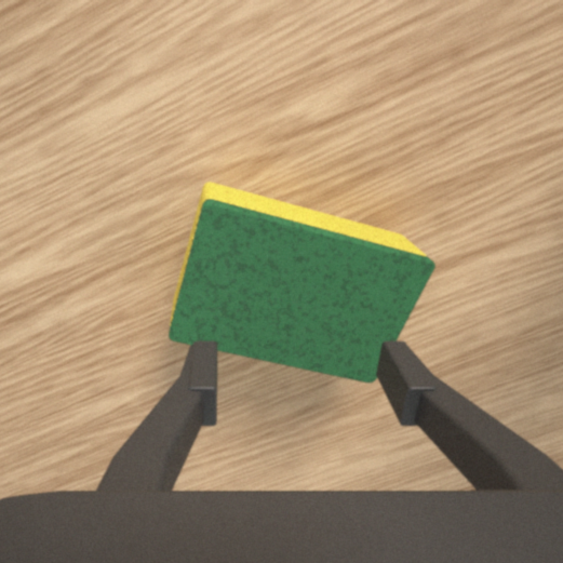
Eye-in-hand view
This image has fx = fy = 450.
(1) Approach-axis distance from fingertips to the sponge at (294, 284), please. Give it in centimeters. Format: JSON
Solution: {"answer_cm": 3.2}
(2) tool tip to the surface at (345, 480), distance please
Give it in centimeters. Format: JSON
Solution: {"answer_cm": 15.7}
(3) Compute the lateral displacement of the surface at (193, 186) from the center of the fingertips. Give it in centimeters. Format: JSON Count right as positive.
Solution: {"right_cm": -3.7}
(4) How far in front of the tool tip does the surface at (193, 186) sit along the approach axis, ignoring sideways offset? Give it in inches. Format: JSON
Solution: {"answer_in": 2.5}
